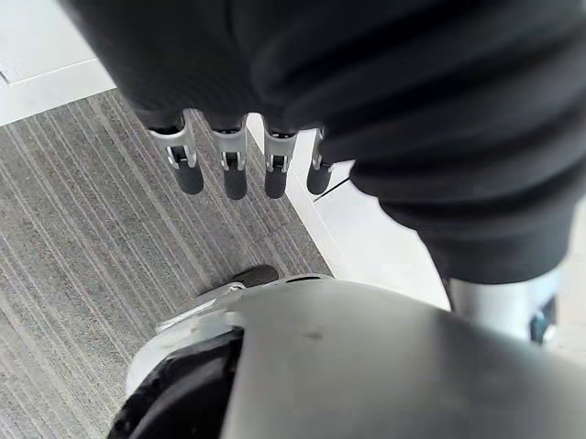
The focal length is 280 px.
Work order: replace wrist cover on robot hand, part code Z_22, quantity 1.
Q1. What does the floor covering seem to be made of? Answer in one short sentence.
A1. It seems to be made of woven carpet fabric.

Q2. I want to know how far the grey striped floor @ (73, 230) is from the surface at (436, 240).
A2. Straight line: 58.8 centimeters.

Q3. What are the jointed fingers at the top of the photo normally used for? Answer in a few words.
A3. Gripping and holding things

Q4. Between the surface at (394, 386) and the surface at (137, 202), what's the distance?
A4. It's about 56.9 centimeters.

Q5. Say which is more distant from the camera: the surface at (16, 355) or the surface at (171, 366).
A5. Looks like the surface at (16, 355).

Q6. What is the range offset of the grey striped floor @ (73, 230) behind the surface at (194, 363)?
A6. That's about 41.2 centimeters.

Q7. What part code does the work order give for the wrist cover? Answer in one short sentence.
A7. The part code for the wrist cover is Z_22.

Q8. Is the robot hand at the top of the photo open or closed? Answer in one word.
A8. Open

